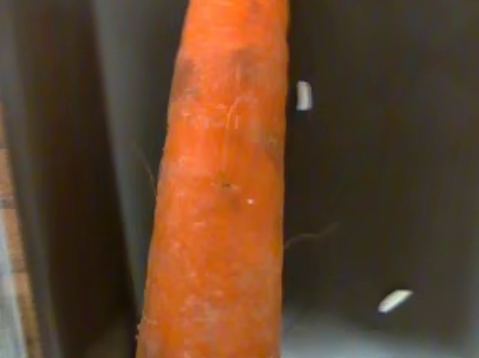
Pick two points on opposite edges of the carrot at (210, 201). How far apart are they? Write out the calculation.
Real size ~ 2.1 cm
Edges: (158, 198), (282, 207)
Size in the image = sqrt((282 - 158)**2 + (207 - 198)**2) = 124 px
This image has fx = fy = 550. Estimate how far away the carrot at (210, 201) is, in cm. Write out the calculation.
Distance from the camera = focal length * real size / size in the image = 550 * 2.1 / 124 = 9.3 cm
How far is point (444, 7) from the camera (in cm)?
10.0
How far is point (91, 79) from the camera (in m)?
0.109
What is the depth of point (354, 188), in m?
0.106
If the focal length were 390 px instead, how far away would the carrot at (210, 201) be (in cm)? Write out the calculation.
Distance from the camera = focal length * real size / size in the image = 390 * 2.1 / 124 = 6.6 cm
